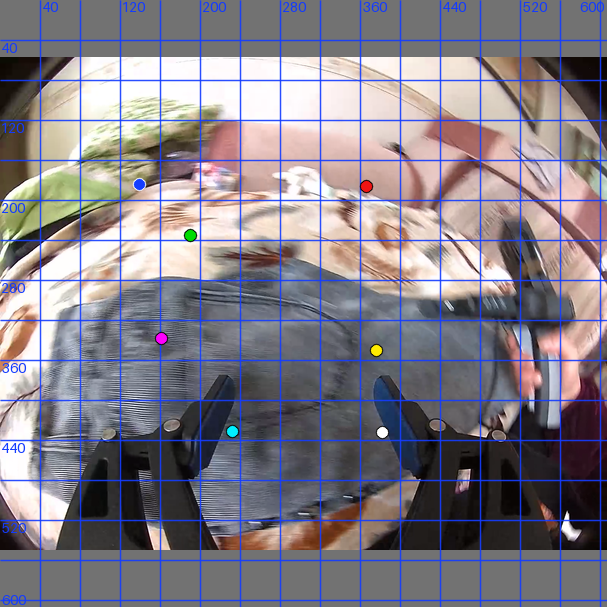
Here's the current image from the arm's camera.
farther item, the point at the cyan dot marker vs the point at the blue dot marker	the point at the blue dot marker
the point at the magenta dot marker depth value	5.4 inches
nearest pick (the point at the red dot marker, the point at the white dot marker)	the point at the white dot marker
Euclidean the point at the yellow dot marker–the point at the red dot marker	26.5 inches
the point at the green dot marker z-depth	12.7 inches
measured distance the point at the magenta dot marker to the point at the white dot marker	6.7 inches
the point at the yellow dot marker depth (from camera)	8.2 inches
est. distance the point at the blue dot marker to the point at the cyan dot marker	22.7 inches
